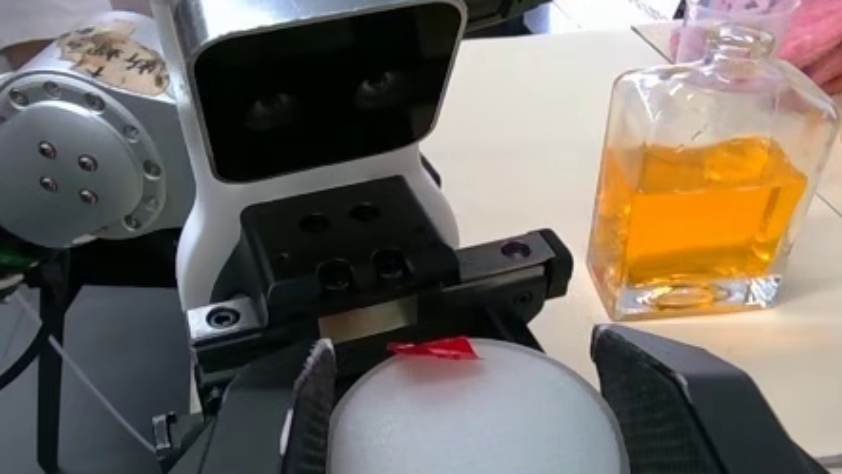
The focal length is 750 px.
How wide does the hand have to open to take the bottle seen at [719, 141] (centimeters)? About 10.6 centimetres.
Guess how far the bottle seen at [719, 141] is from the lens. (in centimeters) About 35.1 centimetres.
